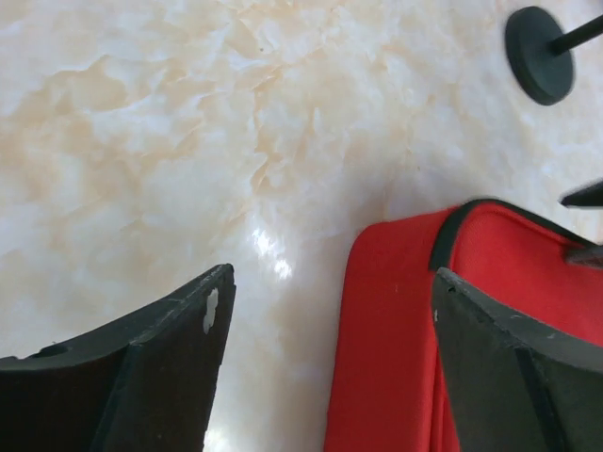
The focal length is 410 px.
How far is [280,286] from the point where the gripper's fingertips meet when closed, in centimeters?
11.7

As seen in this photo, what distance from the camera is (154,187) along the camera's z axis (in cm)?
23.6

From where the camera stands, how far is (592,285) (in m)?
0.271

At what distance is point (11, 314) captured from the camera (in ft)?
0.651

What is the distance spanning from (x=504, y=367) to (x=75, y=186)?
215 mm

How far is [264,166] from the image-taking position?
0.269 metres

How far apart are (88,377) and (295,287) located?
20.6 centimetres

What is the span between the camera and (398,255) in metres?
0.240

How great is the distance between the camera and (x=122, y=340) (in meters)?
0.084

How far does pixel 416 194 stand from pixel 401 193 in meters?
0.016

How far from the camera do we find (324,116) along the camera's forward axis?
29.7 cm

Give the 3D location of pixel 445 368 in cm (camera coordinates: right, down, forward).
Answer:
(4.6, 4.6, 12.7)

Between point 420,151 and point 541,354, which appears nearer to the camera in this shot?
point 541,354

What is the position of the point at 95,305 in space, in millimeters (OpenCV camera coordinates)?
(-105, 41, 215)

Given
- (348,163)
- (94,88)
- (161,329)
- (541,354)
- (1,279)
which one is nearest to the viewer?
(541,354)

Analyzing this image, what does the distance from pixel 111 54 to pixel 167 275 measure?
0.423 ft

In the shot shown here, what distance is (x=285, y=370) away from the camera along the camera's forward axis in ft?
0.840

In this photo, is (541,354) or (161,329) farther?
(161,329)

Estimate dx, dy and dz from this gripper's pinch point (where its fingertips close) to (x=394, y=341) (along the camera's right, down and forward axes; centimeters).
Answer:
(4.1, 4.4, 7.2)

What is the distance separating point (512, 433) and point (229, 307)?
0.323ft

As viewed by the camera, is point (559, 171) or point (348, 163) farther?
point (559, 171)

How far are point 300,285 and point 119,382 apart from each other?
0.199 metres

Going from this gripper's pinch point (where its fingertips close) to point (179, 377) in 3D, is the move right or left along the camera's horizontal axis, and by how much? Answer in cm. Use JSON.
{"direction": "left", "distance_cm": 4.0}

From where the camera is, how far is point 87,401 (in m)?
0.064

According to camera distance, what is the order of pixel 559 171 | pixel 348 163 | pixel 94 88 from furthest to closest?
pixel 559 171, pixel 348 163, pixel 94 88

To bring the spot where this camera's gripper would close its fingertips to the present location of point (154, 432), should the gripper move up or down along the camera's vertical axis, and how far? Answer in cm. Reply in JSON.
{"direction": "down", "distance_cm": 2.4}

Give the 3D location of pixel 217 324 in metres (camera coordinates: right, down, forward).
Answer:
(-0.027, 0.031, 0.131)
